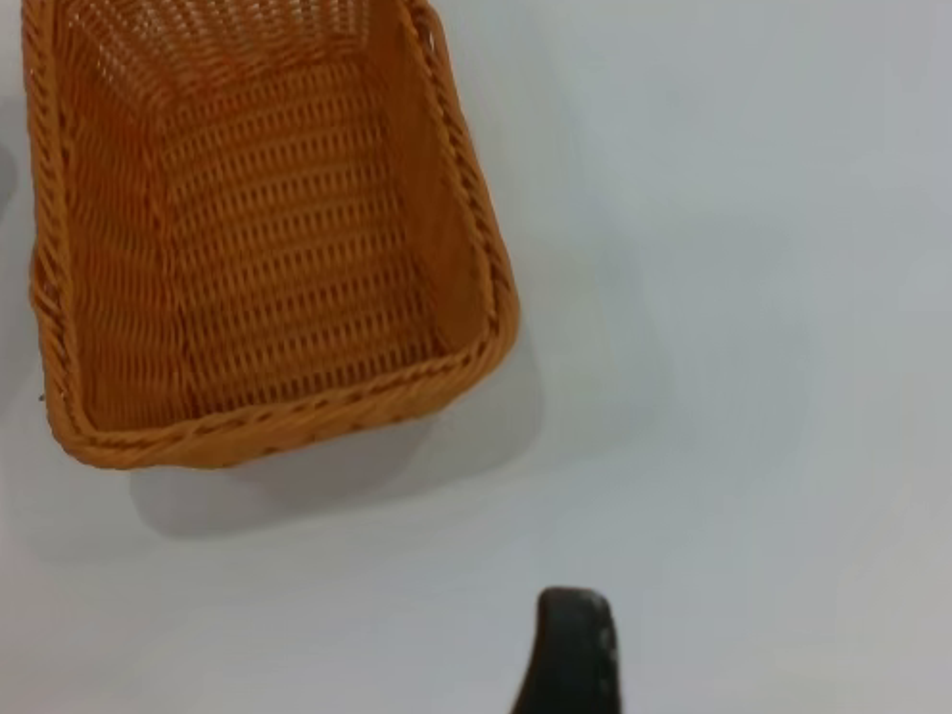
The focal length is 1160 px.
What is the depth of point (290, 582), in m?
0.520
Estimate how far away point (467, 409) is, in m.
0.551
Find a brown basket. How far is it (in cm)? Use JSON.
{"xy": [273, 273], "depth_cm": 59.2}
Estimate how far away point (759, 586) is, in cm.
49.9
